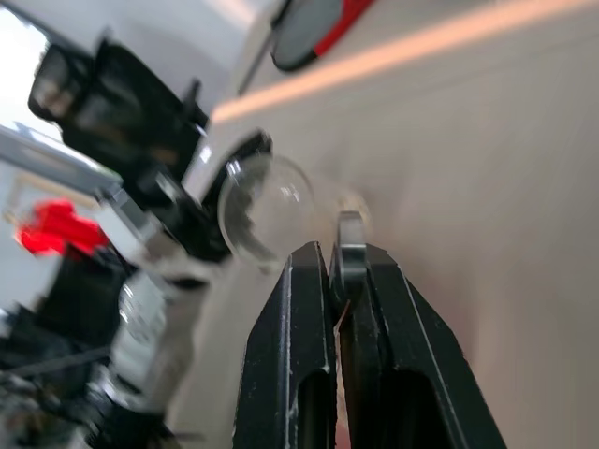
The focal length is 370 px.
In this image, which is closer: the spot at pixel [183, 318] or the spot at pixel [398, 271]?
the spot at pixel [398, 271]
Estimate depth: the spot at pixel [356, 97]. Report lengths in metres.
0.410 m
If you measured straight from the spot at pixel [356, 97] to the spot at pixel [296, 20] with a ruler, what would you get, in metres?
0.270 m
Of the spot at pixel [296, 20] and the spot at pixel [104, 416], which sits deeper in the scene?
the spot at pixel [296, 20]
Quick sanity check: the spot at pixel [255, 50] more than 1 m out from the camera?
nope
How far off is the spot at pixel [301, 99] from whoever took this picture, in metres?
0.508 m
Between the spot at pixel [104, 416] and the spot at pixel [301, 99], how far is it, in metres?
0.426 m
How far does the spot at pixel [183, 318] sit from the spot at pixel [255, 50], in metres?
0.595 m
